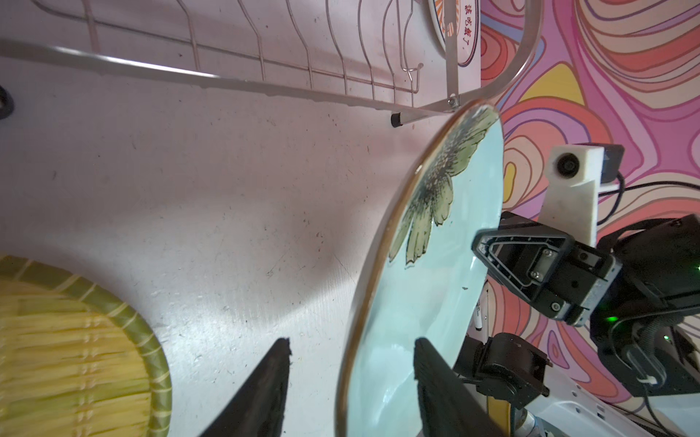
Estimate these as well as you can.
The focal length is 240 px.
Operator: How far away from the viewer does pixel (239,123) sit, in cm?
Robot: 17.8 cm
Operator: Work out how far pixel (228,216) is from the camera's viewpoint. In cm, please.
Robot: 17.6 cm
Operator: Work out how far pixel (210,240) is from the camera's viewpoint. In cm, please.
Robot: 16.8 cm
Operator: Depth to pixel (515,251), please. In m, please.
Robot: 0.228 m
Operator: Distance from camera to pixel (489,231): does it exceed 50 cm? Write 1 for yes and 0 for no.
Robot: 0
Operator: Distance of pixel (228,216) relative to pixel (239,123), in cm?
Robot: 6.4 cm
